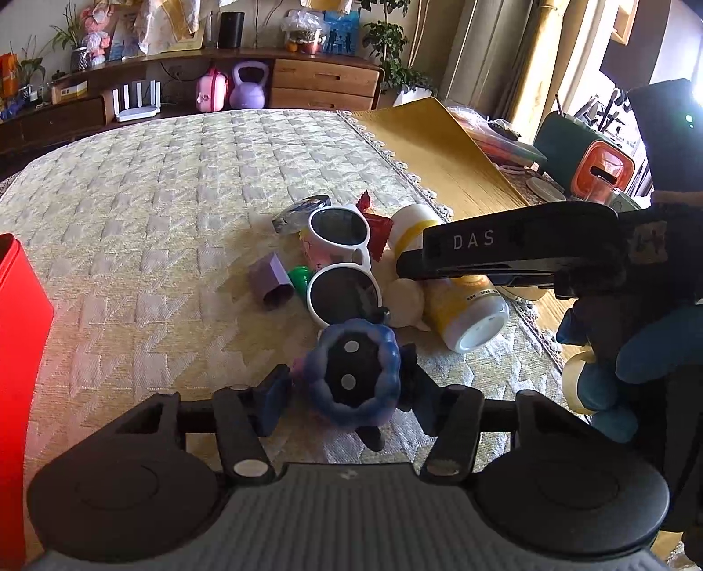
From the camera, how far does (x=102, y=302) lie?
17.1 cm

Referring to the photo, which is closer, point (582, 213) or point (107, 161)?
point (582, 213)

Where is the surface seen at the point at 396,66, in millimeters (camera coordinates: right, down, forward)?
(235, -1100, 1318)

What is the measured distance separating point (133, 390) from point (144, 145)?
1.099ft

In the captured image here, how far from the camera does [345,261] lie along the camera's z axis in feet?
0.680

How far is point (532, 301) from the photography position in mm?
250

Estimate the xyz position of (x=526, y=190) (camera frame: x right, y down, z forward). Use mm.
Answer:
(290, -166, 462)

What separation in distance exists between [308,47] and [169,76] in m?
0.771

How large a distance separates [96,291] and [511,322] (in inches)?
11.85

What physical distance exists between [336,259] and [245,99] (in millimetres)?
1459

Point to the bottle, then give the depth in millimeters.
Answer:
(465, 307), 173 millimeters

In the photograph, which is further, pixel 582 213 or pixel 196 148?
pixel 196 148

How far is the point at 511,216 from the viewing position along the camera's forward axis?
0.333ft

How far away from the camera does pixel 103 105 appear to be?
3.429 feet

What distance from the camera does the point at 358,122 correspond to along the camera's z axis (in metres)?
0.493

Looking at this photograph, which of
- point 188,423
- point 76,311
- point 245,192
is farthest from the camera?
point 245,192

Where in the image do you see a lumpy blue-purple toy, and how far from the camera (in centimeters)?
(354, 377), 12.4 centimeters

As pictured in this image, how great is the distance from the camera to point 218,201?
0.265 meters

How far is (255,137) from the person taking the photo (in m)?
0.379

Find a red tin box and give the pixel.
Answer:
(22,352)

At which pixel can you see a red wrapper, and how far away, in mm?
(378, 229), 234 mm
